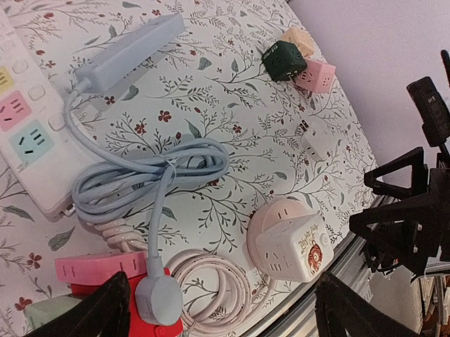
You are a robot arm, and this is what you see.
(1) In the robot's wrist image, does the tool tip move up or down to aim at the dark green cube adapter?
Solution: up
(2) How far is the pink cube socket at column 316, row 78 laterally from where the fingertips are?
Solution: 6.8 in to the right
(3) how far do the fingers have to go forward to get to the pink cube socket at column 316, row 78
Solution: 14.7 in
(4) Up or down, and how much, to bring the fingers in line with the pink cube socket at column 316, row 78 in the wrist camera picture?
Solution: 2.5 in up
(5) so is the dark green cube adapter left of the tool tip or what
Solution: no
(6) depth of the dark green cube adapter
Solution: 15.2 in
